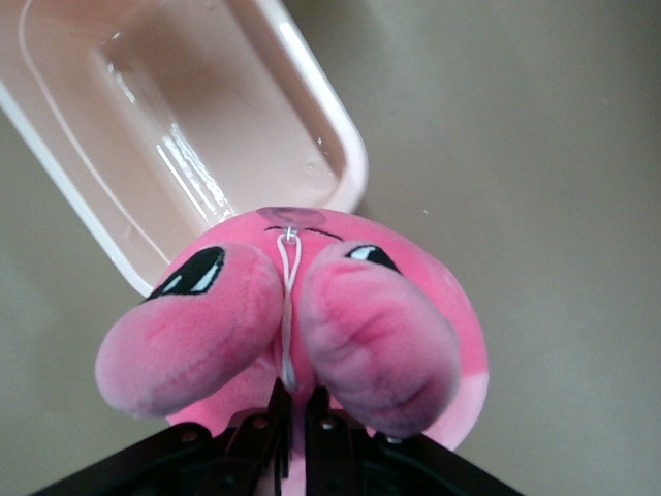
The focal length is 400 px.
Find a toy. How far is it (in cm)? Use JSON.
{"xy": [308, 297], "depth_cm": 11.4}
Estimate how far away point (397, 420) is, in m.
0.095
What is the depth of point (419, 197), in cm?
46.0
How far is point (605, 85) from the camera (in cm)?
42.3
